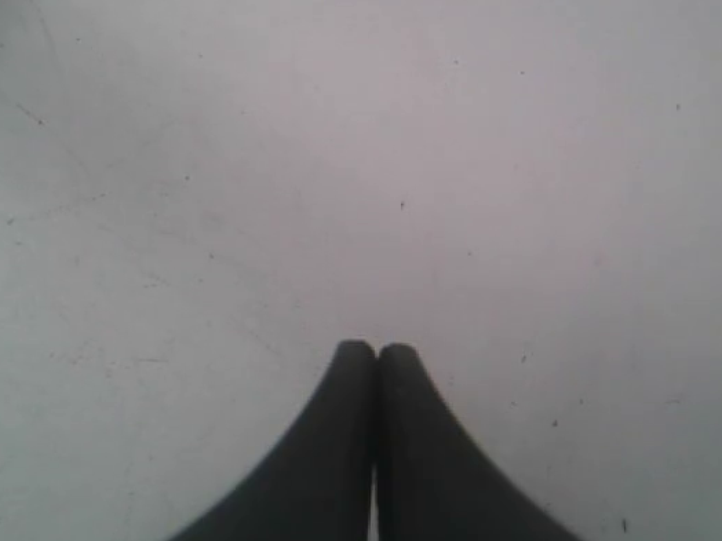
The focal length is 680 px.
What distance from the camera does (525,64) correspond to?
0.289 m

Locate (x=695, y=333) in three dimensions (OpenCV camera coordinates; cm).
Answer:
(14.2, 2.7, 28.9)

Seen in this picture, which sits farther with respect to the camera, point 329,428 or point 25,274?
point 25,274

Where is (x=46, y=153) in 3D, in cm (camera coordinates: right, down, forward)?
(-12.0, -4.5, 26.1)

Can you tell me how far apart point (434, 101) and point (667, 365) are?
0.484 feet

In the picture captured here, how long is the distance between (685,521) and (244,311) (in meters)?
0.196

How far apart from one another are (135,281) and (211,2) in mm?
117

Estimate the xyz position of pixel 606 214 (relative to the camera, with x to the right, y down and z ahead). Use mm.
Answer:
(105, -24, 289)

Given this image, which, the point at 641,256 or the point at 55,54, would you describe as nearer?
the point at 55,54

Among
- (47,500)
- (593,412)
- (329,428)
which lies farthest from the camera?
(593,412)

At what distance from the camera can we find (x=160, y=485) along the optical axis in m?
0.257

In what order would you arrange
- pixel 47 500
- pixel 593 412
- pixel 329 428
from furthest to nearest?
pixel 593 412, pixel 47 500, pixel 329 428

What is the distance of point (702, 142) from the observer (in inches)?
11.70

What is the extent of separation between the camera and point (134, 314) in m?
0.260

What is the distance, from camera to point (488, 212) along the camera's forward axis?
282 mm

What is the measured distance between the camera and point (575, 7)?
0.967ft

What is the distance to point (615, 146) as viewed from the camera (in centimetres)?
29.2

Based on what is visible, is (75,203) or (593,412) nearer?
(75,203)

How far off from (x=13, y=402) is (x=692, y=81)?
307mm

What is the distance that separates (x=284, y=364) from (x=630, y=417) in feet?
0.468

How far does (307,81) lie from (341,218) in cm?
5.8

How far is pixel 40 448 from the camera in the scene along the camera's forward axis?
253 millimetres

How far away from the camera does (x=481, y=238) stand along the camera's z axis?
0.280m
